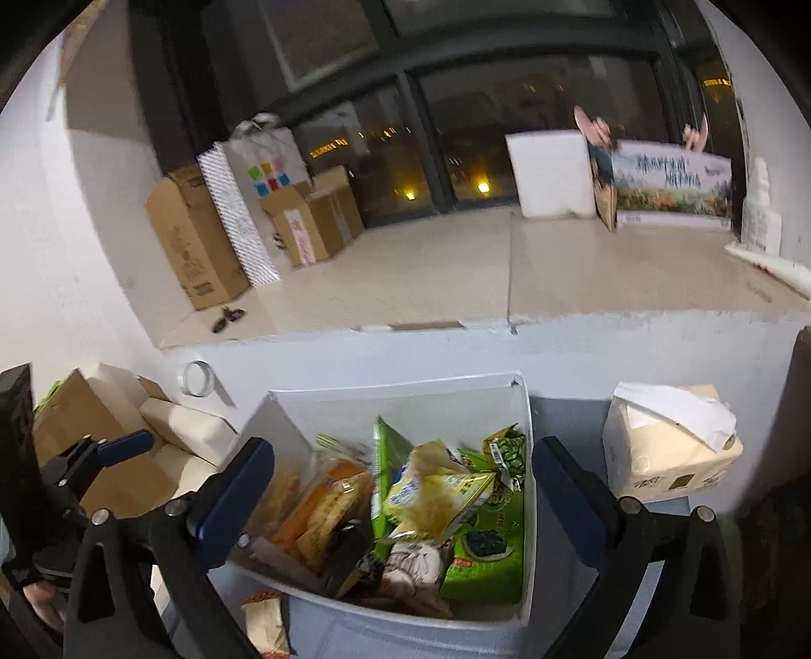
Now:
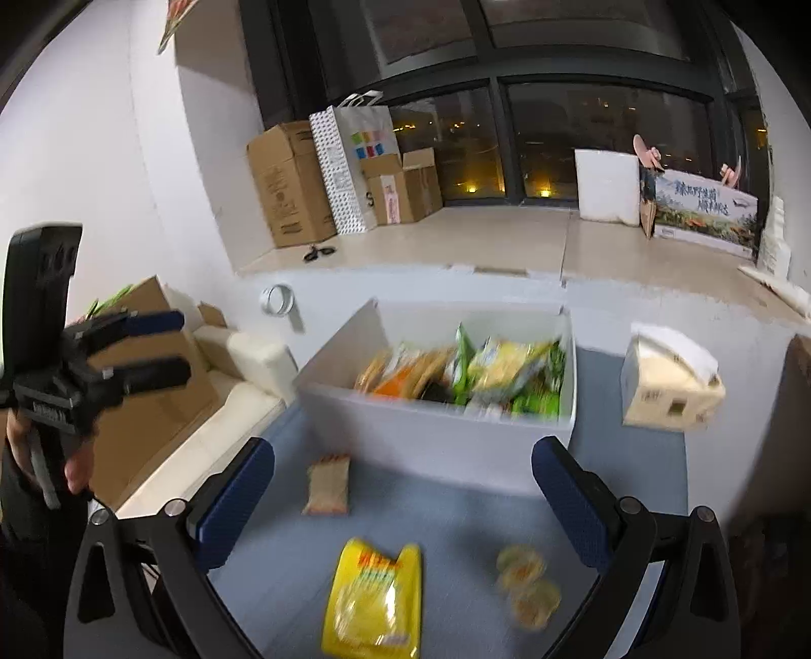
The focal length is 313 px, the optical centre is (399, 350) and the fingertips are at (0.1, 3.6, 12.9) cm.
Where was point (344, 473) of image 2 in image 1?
[276, 618]
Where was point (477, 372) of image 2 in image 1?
[397, 513]
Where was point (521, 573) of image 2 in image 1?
out of view
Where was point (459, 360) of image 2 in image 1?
[379, 479]
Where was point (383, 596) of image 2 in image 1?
out of view
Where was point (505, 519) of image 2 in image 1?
out of view
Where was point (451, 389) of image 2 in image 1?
[369, 528]
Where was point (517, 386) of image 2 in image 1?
[454, 528]
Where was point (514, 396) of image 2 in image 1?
[454, 534]
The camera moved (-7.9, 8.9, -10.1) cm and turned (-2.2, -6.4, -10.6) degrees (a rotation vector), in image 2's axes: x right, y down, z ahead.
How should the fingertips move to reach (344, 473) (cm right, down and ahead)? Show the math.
In image 1: (276, 618)
Lens distortion: too large to triangulate
Depth ~ 33.5 cm
Right of the camera ~ -6.3 cm
Down from the camera ~ 14.1 cm
From the fingertips = (right, down, depth) - fingertips = (-6.3, 14.1, 33.5) - (0.1, 3.6, 12.9) = (-6.4, 10.5, 20.6) cm
Would the fingertips close on that exact spot? no
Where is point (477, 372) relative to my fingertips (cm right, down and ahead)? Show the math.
In image 1: (397, 513)
Lens distortion: too large to triangulate
Depth ~ 31.4 cm
Right of the camera ~ 8.0 cm
Down from the camera ~ 2.2 cm
From the fingertips = (right, down, depth) - fingertips = (8.0, 2.2, 31.4) - (0.1, 3.6, 12.9) = (7.9, -1.4, 18.5) cm
Would the fingertips close on that exact spot? no
